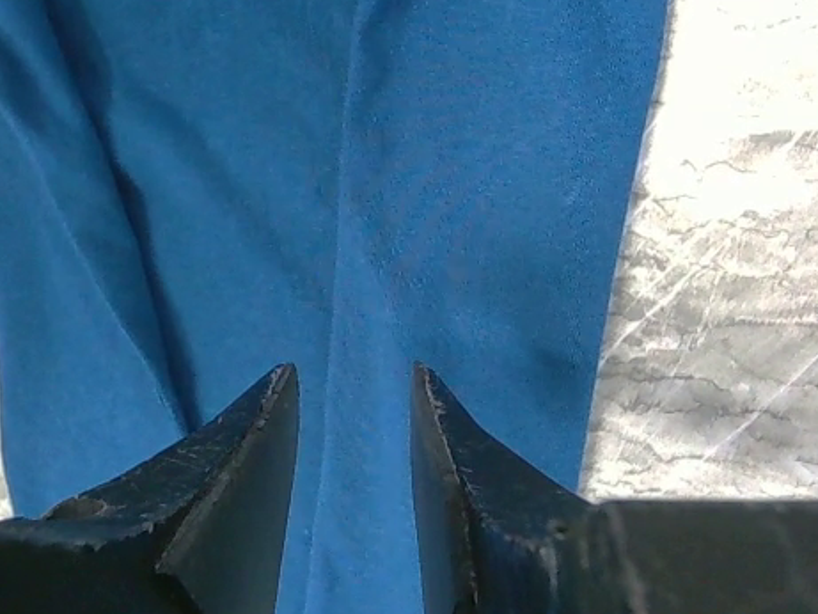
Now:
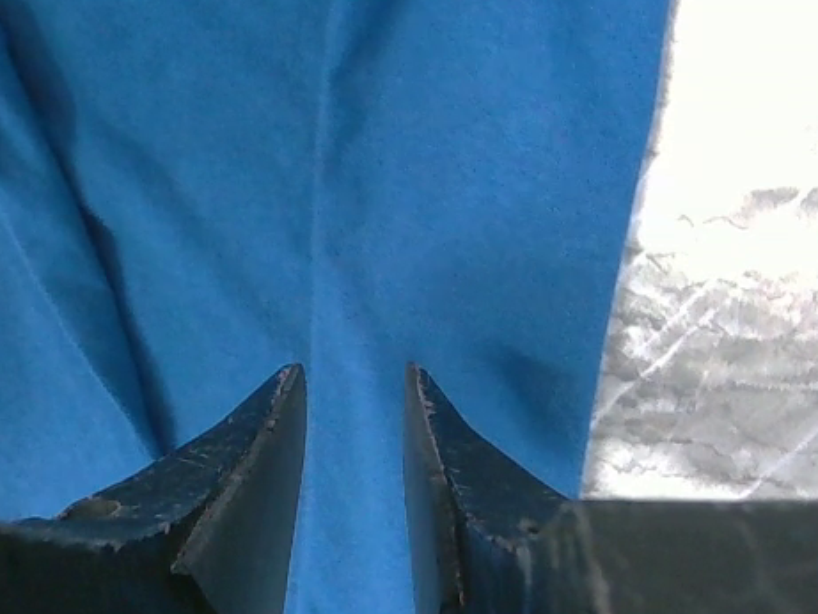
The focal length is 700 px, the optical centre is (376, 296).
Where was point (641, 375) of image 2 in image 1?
[646, 315]
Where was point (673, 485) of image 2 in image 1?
[675, 420]
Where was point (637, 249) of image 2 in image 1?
[644, 194]
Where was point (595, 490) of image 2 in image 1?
[602, 432]
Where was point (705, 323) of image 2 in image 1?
[706, 263]
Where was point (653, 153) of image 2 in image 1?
[659, 103]
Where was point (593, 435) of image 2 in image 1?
[600, 375]
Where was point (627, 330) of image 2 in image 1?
[633, 272]
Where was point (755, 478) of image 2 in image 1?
[752, 410]
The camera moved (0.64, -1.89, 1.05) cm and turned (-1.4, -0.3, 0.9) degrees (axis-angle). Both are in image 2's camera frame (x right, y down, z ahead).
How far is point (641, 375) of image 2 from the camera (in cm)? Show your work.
Same point in image 1: (646, 315)
Lens distortion: small
Corrected for the turn = (646, 315) rotated by (1.4, 0.3, -0.9) degrees = (650, 294)
Disparity in y = 294 - 375 = -81 px
Pixels from centre = 294 - 296 = -2 px
Depth = (focal length * move down - pixels from centre * move ahead) / disparity = (700 * (-1.89) - (-2) * 1.05) / (-81) = (-1323 - (-2.1)) / (-81) = -1320.9 / (-81) = 16.3 cm
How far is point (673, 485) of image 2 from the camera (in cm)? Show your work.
Same point in image 1: (675, 420)
Lens distortion: small
Corrected for the turn = (675, 420) rotated by (1.4, 0.3, -0.9) degrees = (680, 398)
Disparity in y = 398 - 485 = -87 px
Pixels from centre = 398 - 296 = 102 px
Depth = (focal length * move down - pixels from centre * move ahead) / disparity = (700 * (-1.89) - 102 * 1.05) / (-87) = (-1323 - 107.1) / (-87) = -1430.1 / (-87) = 16.4 cm
